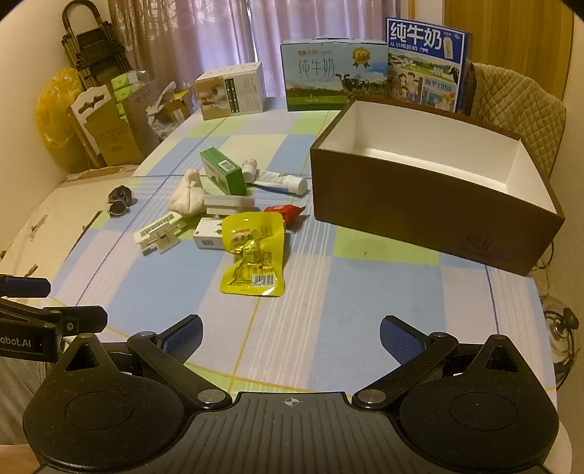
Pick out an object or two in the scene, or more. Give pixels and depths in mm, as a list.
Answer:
- dark blue milk carton [425, 61]: 514 mm

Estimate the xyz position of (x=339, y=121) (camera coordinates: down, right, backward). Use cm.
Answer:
(-20.6, 7.6, -39.1)

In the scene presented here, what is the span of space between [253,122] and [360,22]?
1120mm

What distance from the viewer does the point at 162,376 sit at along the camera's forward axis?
63 millimetres

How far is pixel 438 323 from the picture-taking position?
0.276m

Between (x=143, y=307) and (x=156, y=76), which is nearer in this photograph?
(x=143, y=307)

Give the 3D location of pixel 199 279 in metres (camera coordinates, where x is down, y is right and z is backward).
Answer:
(0.036, -0.123, -0.350)

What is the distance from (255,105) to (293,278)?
1.897ft

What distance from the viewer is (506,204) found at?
24.0 cm

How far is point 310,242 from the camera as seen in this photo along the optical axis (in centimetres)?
37.6

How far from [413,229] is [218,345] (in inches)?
11.11

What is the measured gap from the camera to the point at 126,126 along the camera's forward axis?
104.5cm

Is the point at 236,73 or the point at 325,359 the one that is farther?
the point at 236,73

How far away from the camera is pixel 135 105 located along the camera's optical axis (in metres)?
1.058

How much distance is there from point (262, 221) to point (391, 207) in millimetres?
165

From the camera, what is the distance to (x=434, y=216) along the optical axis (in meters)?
0.305

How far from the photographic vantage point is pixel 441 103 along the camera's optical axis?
566 mm

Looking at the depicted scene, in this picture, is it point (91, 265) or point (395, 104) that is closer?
point (91, 265)
